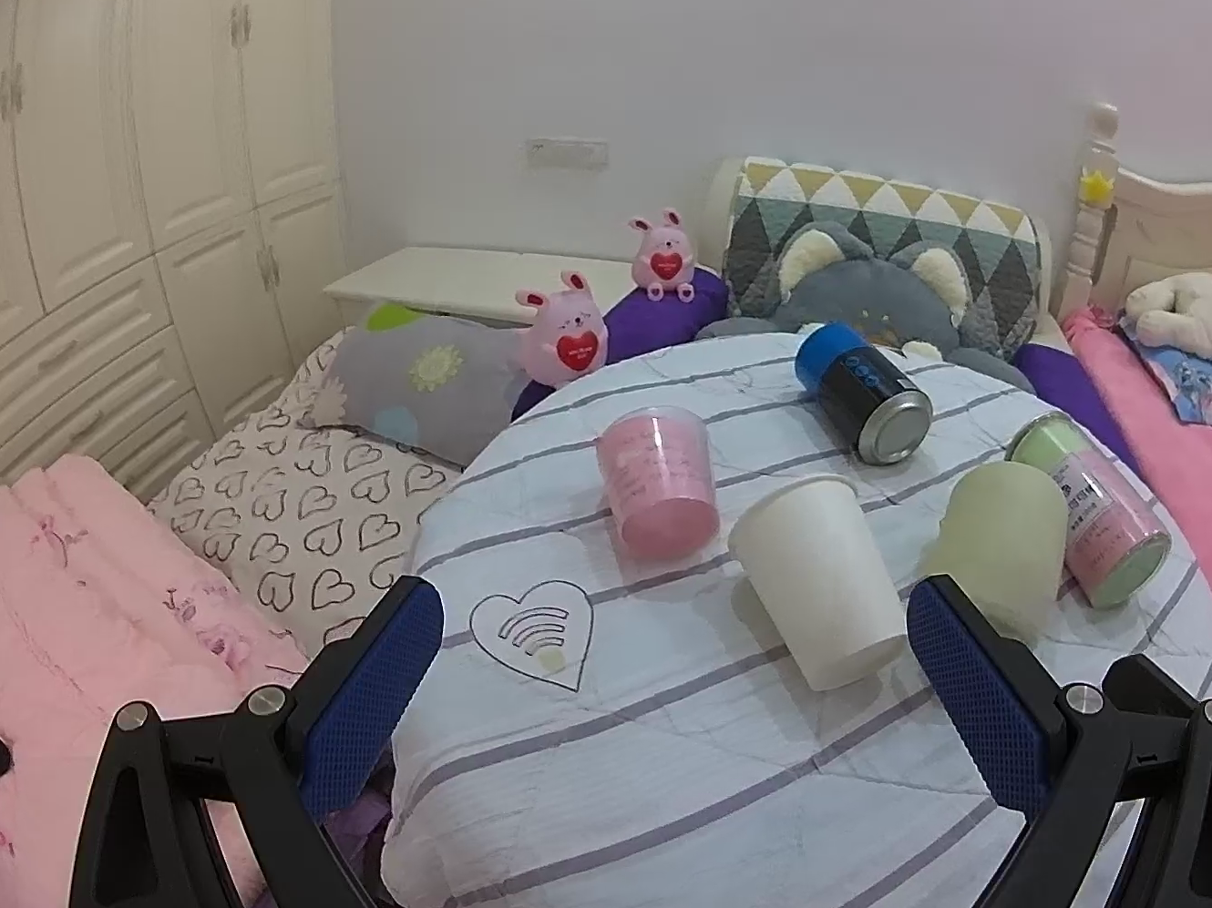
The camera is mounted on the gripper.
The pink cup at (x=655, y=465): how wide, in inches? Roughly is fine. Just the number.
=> 2
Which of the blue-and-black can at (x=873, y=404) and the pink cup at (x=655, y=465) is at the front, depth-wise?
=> pink cup
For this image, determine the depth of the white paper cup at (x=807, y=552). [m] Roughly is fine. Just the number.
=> 0.24
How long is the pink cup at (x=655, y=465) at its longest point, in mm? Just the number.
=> 86
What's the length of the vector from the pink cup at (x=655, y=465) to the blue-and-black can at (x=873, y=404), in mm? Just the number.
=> 162
